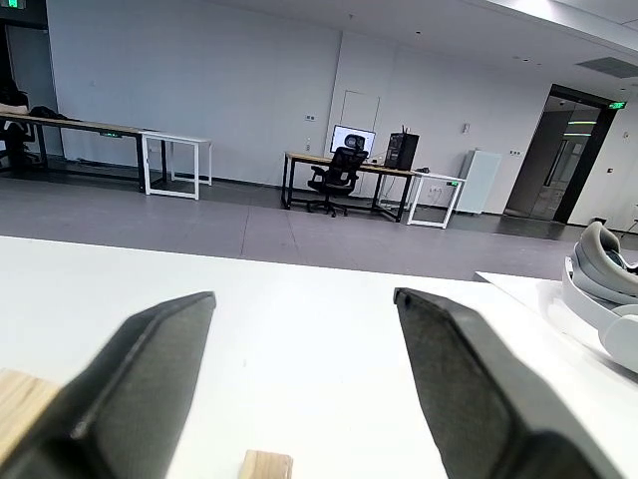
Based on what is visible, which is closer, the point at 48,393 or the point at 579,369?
the point at 48,393

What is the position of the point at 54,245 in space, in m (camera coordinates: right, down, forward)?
(-0.307, -0.020, 0.355)

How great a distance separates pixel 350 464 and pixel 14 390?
0.671 ft

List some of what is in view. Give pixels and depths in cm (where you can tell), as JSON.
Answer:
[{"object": "wooden stub", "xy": [266, 464], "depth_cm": 15.3}, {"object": "monitor", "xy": [340, 134]}, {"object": "black office chair", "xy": [339, 170]}, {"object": "green sign", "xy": [611, 106]}]

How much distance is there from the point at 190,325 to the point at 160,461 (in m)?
0.031

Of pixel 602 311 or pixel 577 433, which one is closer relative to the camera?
pixel 577 433

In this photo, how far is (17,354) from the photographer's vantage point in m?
0.205

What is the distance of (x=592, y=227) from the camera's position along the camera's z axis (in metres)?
0.404

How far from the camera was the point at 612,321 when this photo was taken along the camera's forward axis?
0.299 metres

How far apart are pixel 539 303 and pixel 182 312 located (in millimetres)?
455

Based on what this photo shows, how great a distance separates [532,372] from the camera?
0.059 meters

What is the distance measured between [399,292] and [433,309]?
22mm

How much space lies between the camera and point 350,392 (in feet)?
0.721

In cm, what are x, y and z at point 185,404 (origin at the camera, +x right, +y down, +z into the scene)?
(-3.5, 3.8, 8.2)

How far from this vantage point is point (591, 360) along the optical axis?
0.296m

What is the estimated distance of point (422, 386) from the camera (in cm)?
8.2

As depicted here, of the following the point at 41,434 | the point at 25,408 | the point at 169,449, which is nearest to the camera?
the point at 41,434

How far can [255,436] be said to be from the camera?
18.1cm
